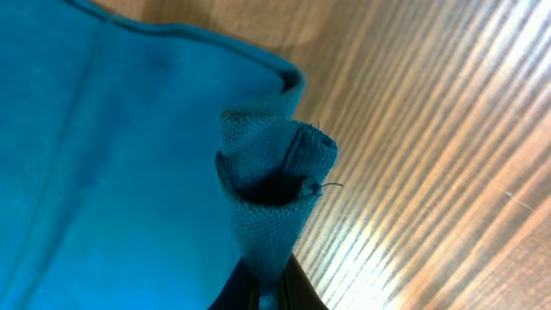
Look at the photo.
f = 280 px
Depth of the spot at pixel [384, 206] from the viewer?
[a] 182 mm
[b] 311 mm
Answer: [a] 182 mm
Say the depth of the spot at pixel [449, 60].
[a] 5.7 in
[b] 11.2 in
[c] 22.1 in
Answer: [a] 5.7 in
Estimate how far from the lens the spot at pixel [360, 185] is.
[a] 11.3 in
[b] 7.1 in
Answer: [b] 7.1 in
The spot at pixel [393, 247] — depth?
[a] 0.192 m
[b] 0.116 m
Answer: [a] 0.192 m
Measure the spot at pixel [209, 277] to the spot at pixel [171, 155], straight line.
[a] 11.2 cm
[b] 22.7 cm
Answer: [a] 11.2 cm
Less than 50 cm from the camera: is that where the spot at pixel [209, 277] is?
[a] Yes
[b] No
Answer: [a] Yes
